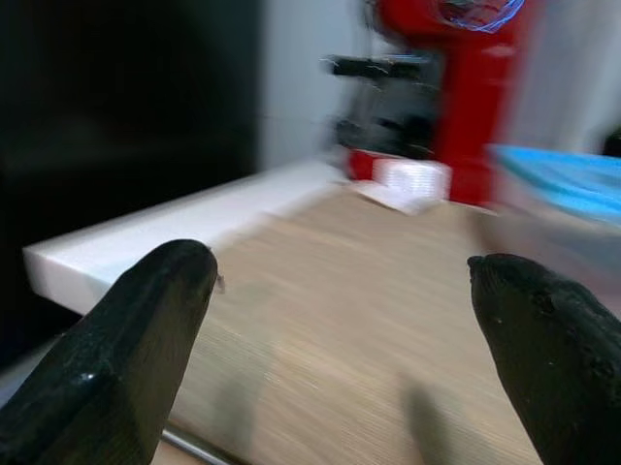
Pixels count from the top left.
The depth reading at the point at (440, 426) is 14.8 centimeters.
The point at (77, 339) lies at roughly 6.0 centimeters from the camera.
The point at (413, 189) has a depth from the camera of 45.1 centimeters.
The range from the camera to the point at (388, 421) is 15.4 centimeters.
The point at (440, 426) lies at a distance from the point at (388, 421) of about 1.9 centimeters.
